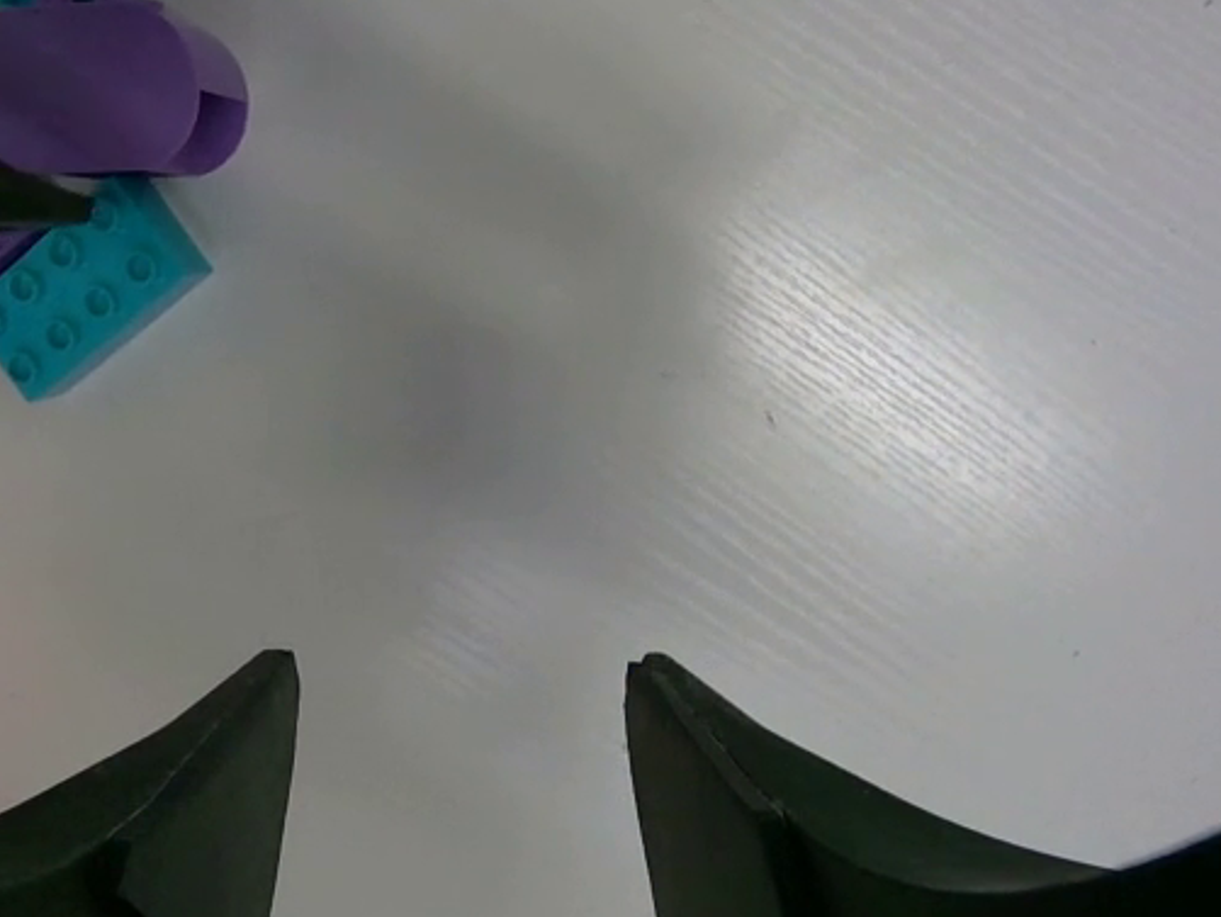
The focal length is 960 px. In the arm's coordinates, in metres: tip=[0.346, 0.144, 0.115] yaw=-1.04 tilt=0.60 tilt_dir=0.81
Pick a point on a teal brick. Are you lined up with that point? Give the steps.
Teal brick: pixel (86, 288)
Where the gripper would land, going straight down: (549, 478)
Error right in the image ≈ -0.124 m
Error up in the image ≈ 0.054 m
Image right, in the arm's axes = (cos(yaw), sin(yaw)) = (cos(-1.04), sin(-1.04)) = (0.506, -0.862)
Image up, in the arm's axes = (-sin(yaw), cos(yaw)) = (0.862, 0.506)
Move = error right × image right + error up × image up = -0.124 × (0.506, -0.862) + 0.054 × (0.862, 0.506) = (-0.016, 0.134) m
Target = tip + move = (0.346, 0.144) + (-0.016, 0.134) = (0.330, 0.278) m
Distance to move = √((-0.016)² + 0.134²) = 0.135 m
Lined up (within 0.02 m)? 0.135 ≥ 0.02, so no
